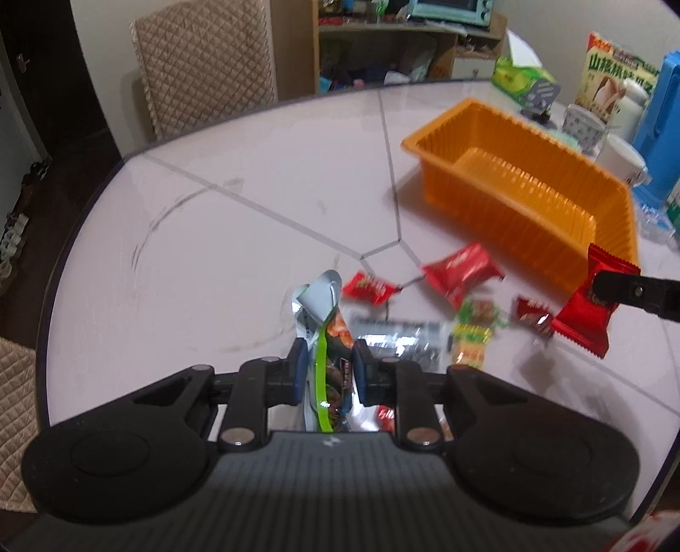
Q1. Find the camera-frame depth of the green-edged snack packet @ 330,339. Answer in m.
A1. 0.152 meters

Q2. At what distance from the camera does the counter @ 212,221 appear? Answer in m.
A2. 0.320 meters

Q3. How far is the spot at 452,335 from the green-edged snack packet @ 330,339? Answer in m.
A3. 0.115 meters

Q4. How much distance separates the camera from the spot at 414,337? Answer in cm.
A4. 21.5 centimeters

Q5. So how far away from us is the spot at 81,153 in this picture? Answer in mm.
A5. 1835 millimeters

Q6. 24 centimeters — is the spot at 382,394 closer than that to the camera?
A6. yes

